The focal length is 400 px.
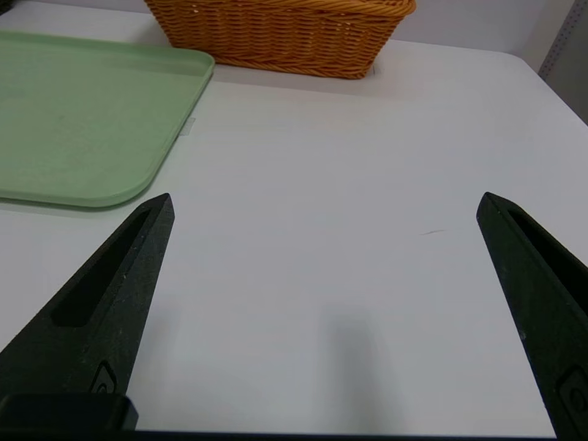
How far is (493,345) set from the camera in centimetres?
21.0

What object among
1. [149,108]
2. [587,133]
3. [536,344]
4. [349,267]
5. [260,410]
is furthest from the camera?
[587,133]

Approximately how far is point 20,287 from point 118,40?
1.285 ft

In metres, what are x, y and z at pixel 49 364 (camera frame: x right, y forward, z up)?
(-0.039, 0.063, -0.023)

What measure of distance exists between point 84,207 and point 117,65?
0.235m

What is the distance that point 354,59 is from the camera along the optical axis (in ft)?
1.423

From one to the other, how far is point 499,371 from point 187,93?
0.349m

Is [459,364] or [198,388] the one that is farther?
[459,364]

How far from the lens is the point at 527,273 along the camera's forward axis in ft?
0.301

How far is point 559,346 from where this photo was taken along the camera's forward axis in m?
0.079

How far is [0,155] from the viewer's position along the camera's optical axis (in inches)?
11.52

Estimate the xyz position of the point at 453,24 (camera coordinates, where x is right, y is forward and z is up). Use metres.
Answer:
(0.227, 0.565, 0.279)

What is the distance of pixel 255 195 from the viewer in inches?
11.27

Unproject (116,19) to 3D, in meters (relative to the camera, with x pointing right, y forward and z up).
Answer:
(-0.250, 0.554, 0.282)

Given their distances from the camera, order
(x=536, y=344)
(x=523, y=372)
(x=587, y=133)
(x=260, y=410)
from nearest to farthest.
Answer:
(x=536, y=344), (x=260, y=410), (x=523, y=372), (x=587, y=133)

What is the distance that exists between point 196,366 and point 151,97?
0.283 metres

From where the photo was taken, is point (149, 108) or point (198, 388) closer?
point (198, 388)

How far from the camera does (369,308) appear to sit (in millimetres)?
220

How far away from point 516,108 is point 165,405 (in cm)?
45.3

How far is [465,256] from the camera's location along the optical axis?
0.258 m

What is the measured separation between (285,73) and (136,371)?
14.51 inches

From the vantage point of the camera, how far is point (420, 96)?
44.0 centimetres

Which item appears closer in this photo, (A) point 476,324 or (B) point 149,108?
(A) point 476,324
